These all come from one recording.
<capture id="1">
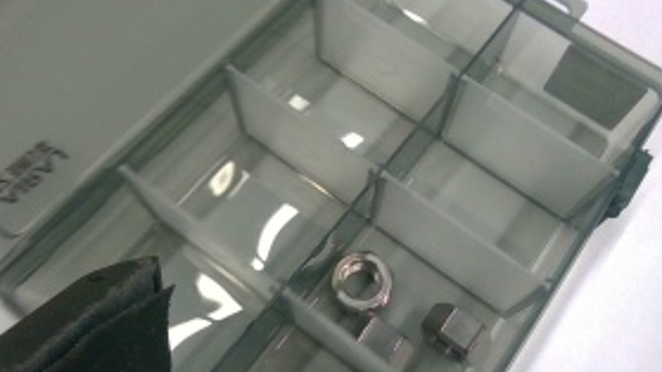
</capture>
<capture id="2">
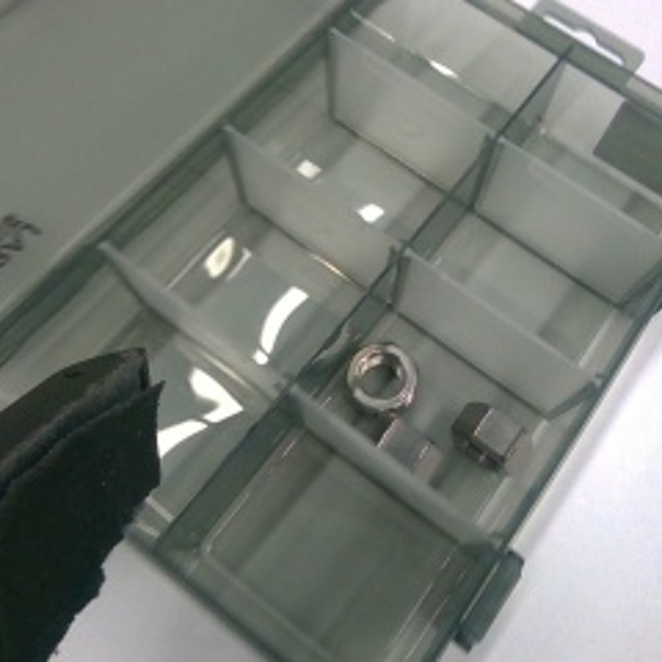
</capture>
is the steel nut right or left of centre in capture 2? right
